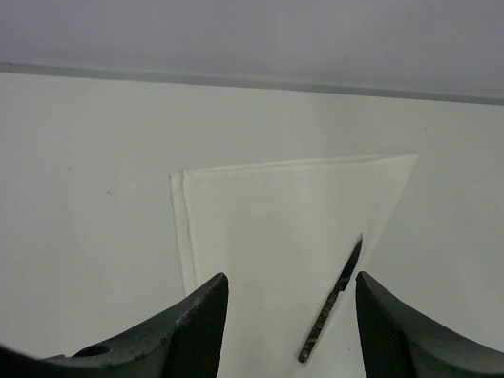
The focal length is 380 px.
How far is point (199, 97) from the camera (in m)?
0.659
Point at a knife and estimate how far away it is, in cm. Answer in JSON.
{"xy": [331, 301], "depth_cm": 57.4}
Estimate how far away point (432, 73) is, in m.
0.790
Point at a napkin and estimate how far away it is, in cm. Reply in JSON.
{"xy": [282, 213], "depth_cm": 61.4}
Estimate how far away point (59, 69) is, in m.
0.617
